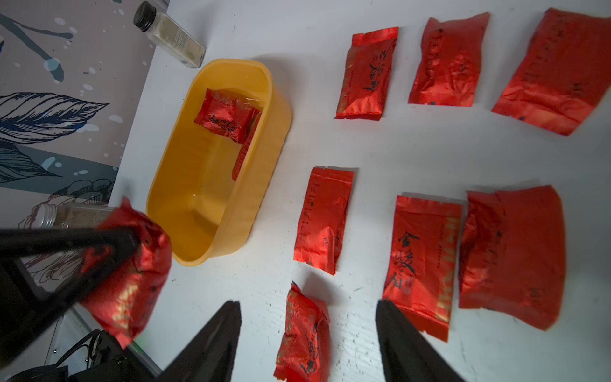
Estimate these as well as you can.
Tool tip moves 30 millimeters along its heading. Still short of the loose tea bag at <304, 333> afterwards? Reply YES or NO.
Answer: YES
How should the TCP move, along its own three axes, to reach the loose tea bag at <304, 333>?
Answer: 2 millimeters left, then 123 millimeters down, then 66 millimeters forward
